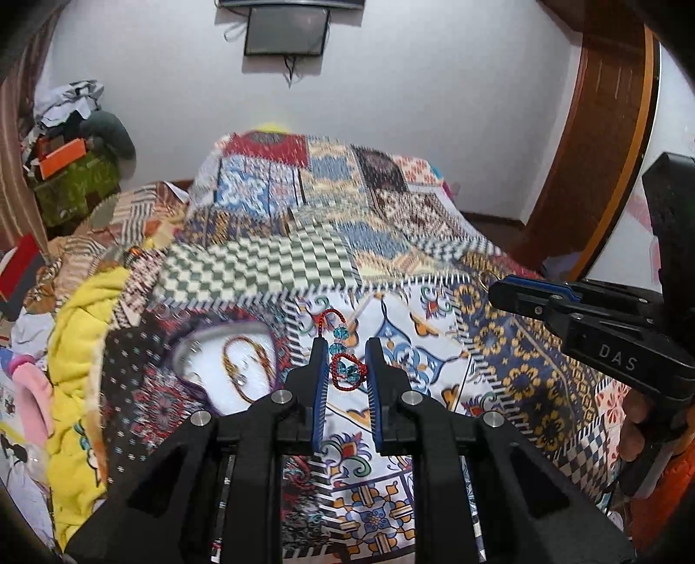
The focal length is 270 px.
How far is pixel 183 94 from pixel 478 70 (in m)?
1.728

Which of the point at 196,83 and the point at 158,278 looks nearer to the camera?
the point at 158,278

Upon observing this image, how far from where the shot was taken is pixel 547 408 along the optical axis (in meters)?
0.186

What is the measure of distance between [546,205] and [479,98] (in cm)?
100.3

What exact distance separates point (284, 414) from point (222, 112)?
60.71 inches

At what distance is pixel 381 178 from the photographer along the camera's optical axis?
2.370 ft

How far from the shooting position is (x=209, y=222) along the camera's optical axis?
18.03 inches

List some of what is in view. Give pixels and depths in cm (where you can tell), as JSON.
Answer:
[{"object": "red beaded earring", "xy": [345, 369], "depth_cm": 25.1}, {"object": "patchwork bedspread", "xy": [303, 251], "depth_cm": 33.8}, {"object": "yellow blanket", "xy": [82, 329]}, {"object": "purple heart-shaped tin", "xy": [226, 369], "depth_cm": 20.5}]

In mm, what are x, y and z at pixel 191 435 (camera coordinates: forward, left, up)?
(55, 43, -43)

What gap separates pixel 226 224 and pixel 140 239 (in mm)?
445

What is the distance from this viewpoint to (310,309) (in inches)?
11.14

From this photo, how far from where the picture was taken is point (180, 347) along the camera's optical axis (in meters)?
0.202

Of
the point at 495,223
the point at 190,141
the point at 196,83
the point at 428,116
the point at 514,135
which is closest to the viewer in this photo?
the point at 196,83

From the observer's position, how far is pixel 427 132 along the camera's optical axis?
4.638 feet

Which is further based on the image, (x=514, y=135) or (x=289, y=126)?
(x=514, y=135)

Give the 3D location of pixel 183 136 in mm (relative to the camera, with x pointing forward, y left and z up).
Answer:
(1124, 926, 800)

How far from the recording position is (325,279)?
1.006 ft

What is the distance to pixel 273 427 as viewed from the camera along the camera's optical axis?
0.065 m
